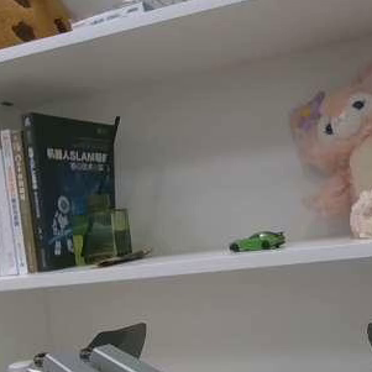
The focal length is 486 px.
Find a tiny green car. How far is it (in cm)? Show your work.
Location: (257, 243)
Edge pixels: (229, 244), (285, 239)
Span in the image = √((285 − 229)² + (244 − 239)²) = 56 px
True span ≈ 7.9 cm
Depth = focal length × true span ÷ span in the image = 486 × 7.9 ÷ 56 = 68.6 cm
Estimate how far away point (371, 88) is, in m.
0.747
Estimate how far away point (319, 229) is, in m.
0.841
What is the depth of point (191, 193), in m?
0.907
